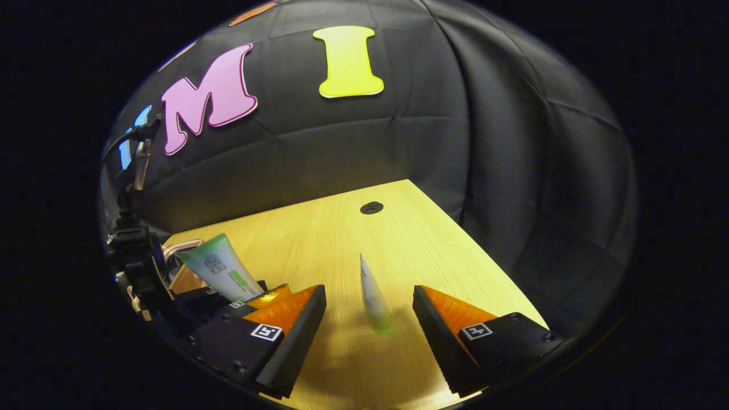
Seen from the camera, the surface at (365, 326) lies at a depth of 16.6 centimetres.
Between the surface at (306, 297) and the surface at (261, 225), the one lying at greater depth is the surface at (261, 225).
The surface at (443, 195) has a depth from the camera of 58.6 centimetres.
For the surface at (353, 98) versus the surface at (309, 254), the deeper object is the surface at (353, 98).
